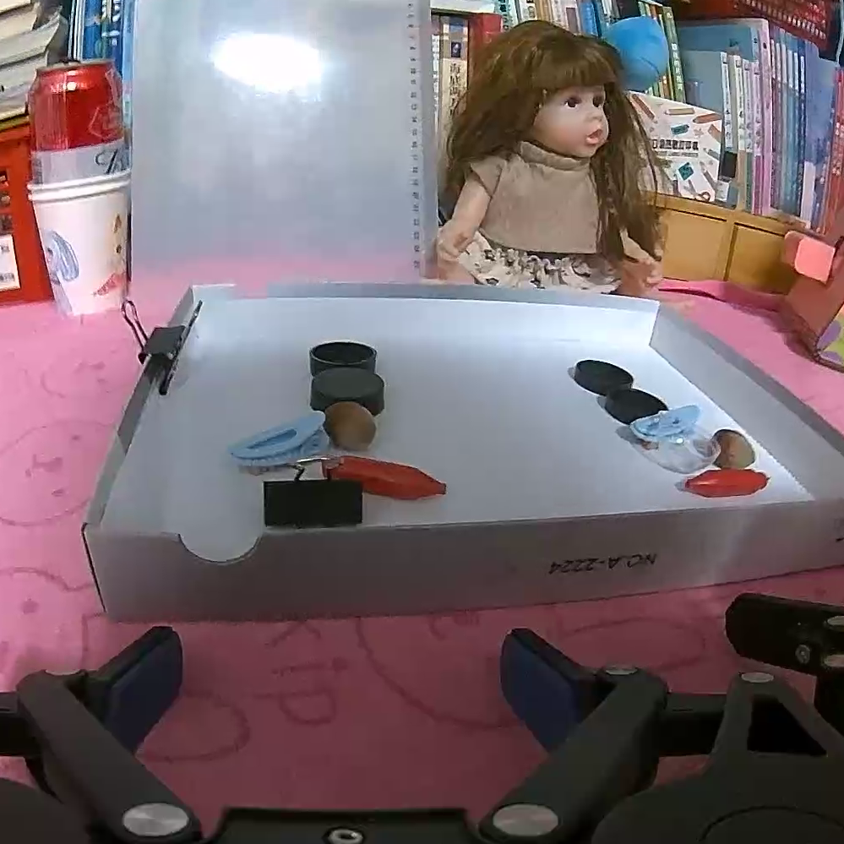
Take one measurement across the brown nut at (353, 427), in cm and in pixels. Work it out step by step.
Real span ≈ 2.1 cm
Endpoints: (323, 427), (376, 427)
Span in the image = 376 − 323 = 53 px
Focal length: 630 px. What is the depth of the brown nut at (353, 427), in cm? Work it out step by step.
Depth = focal length × real span ÷ span in the image = 630 × 2.1 ÷ 53 = 25.0 cm
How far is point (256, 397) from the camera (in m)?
0.29
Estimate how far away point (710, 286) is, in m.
0.53
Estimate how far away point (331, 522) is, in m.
0.21
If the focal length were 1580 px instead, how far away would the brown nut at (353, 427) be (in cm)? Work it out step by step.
Depth = focal length × real span ÷ span in the image = 1580 × 2.1 ÷ 53 = 62.6 cm
